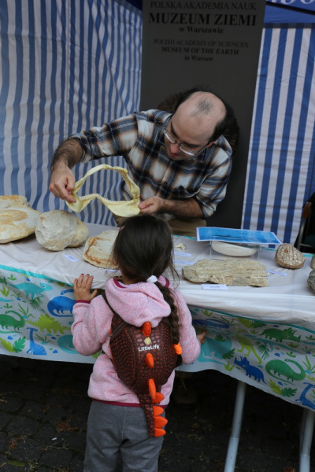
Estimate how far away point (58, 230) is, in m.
1.651
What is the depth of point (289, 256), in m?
1.614
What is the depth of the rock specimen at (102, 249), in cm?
161.2
